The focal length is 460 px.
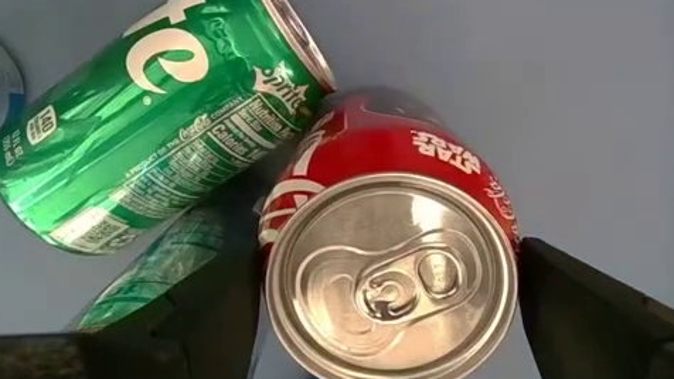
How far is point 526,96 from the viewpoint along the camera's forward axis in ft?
0.625

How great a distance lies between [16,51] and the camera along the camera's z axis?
7.55 inches

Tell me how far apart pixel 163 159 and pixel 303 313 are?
0.218ft

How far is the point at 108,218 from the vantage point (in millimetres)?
142

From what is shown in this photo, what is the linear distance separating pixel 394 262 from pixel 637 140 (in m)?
0.159

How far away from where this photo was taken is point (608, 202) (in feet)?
0.665

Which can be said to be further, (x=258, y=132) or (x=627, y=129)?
(x=627, y=129)

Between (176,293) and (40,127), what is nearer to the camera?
(176,293)

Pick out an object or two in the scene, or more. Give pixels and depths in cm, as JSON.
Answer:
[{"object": "upright red can", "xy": [391, 272], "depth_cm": 9.4}, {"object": "toppled green can", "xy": [150, 111], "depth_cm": 13.0}]

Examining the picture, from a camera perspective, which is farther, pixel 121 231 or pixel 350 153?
pixel 121 231

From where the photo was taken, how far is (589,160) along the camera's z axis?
197 millimetres

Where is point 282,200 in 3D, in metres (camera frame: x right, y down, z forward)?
(-0.012, 0.002, 0.100)

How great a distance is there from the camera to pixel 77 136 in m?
0.133

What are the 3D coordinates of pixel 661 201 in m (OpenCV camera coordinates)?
(0.145, 0.005, 0.202)

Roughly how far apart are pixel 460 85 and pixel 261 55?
0.309 ft

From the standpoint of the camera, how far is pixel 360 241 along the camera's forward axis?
0.094 meters

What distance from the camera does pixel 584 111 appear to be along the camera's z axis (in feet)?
0.628

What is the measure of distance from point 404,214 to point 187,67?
0.252 ft
